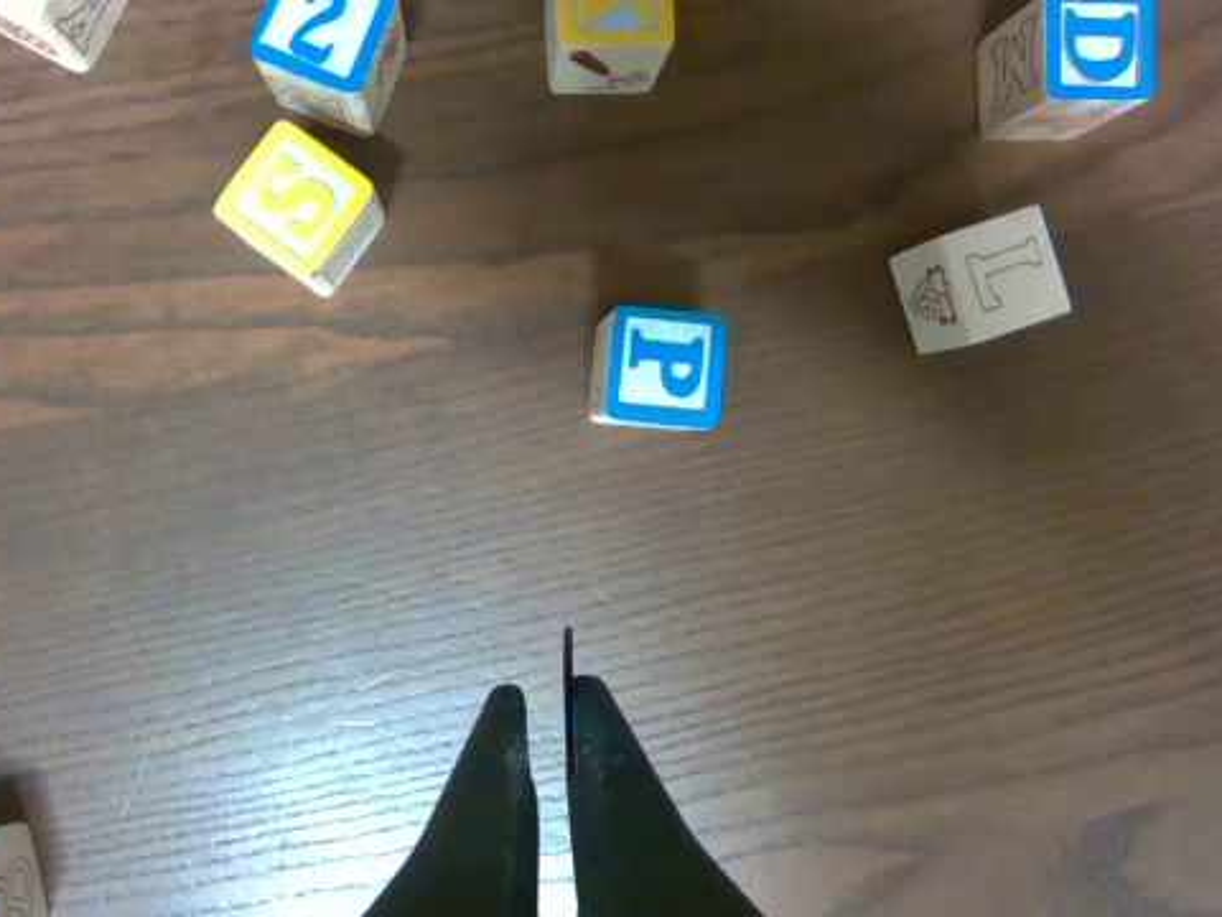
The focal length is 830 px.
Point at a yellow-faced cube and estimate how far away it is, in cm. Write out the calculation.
Pixel: (296, 202)
Endpoints: (268, 255), (340, 159)
Size in the image = sqrt((340 - 268)^2 + (255 - 159)^2) = 120 px
True size ≈ 3.0 cm
Depth = focal length * true size / size in the image = 830 * 3.0 / 120 = 20.8 cm
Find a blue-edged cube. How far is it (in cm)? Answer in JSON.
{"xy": [329, 42], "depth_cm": 20.4}
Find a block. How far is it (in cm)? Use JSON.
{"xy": [1073, 54], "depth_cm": 21.8}
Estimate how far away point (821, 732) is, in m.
0.246
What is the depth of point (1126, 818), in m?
0.253
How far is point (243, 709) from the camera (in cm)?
23.4
